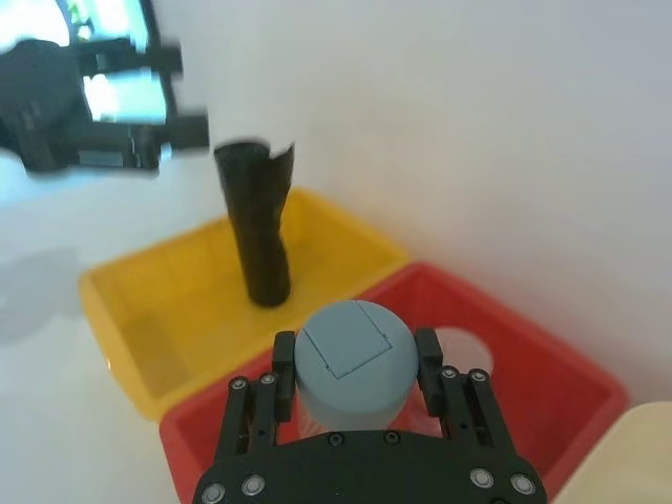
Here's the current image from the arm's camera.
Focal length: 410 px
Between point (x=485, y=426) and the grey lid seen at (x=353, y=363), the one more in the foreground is point (x=485, y=426).
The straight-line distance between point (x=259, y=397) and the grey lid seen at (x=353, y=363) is 3cm.
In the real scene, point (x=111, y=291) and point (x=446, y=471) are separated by 35cm, point to point.
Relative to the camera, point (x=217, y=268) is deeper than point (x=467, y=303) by 10cm.
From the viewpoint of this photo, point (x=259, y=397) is 14cm away.
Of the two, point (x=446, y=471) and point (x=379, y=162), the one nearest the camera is point (x=446, y=471).
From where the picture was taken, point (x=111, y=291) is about 37cm away.
